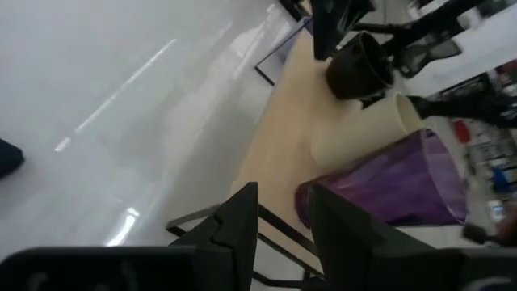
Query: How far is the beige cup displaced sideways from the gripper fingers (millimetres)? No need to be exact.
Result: 116 millimeters right
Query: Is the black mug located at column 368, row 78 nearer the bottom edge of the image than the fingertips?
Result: no
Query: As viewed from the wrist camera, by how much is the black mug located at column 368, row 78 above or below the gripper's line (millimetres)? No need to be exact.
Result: 20 millimeters up
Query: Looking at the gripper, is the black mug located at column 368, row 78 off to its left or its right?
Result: right
